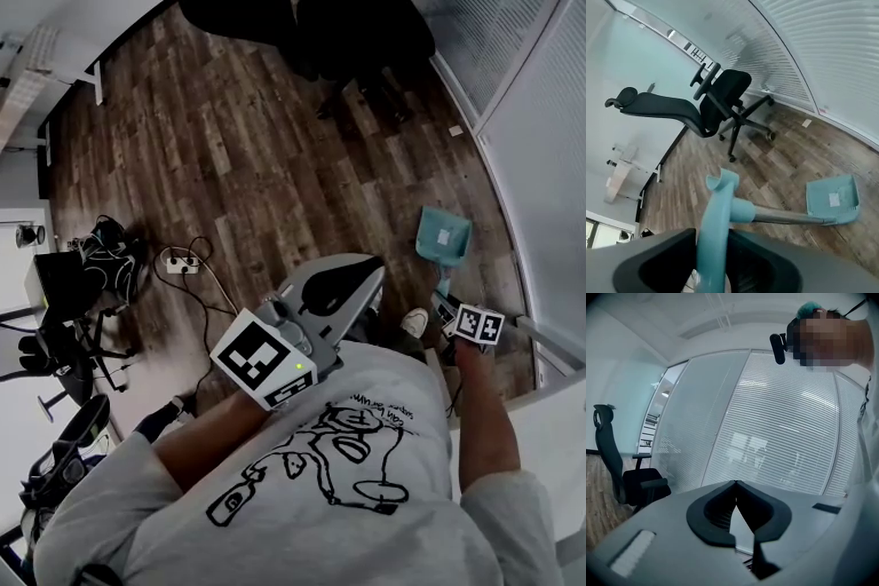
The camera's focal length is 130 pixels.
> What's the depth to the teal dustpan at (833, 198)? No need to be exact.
2 feet.
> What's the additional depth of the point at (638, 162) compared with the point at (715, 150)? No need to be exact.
3 feet.
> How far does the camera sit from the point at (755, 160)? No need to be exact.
3 feet.
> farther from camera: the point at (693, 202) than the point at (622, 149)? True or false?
False.
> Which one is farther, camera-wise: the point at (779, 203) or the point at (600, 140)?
The point at (600, 140).
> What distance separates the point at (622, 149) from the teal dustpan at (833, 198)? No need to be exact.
11 feet.
